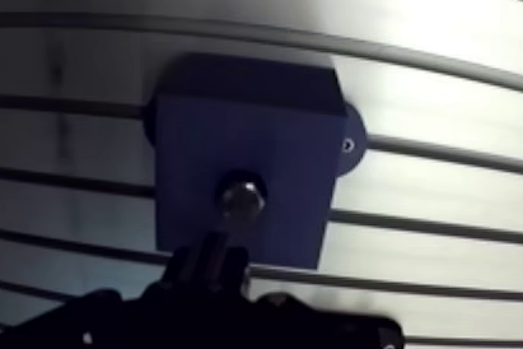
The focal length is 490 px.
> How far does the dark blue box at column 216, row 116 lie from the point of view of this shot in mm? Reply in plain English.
The dark blue box at column 216, row 116 has a depth from the camera of 183 millimeters.
